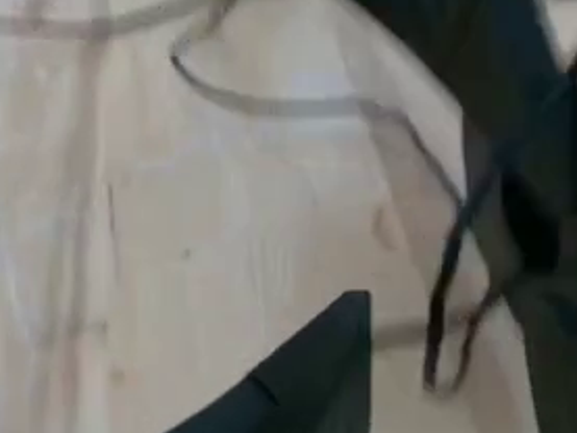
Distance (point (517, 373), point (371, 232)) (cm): 6.1
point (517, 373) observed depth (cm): 16.8
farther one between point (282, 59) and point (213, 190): point (282, 59)
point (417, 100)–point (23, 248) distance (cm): 13.9
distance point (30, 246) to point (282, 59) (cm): 11.3
